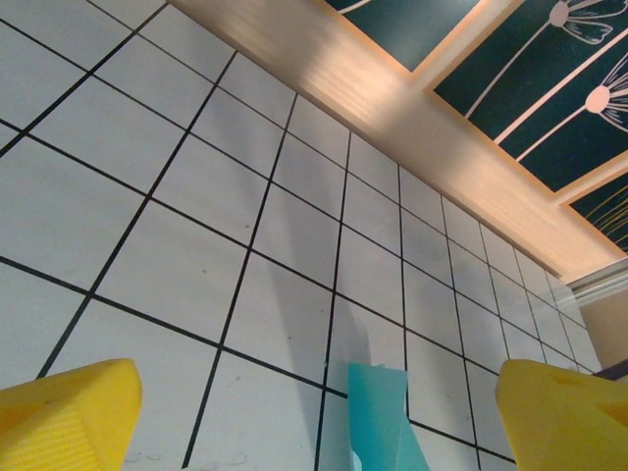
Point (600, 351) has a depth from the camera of 765mm.
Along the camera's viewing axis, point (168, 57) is 437mm out.
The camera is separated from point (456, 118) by 598mm.
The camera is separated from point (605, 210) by 699mm.
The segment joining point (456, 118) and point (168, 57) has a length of 420mm.
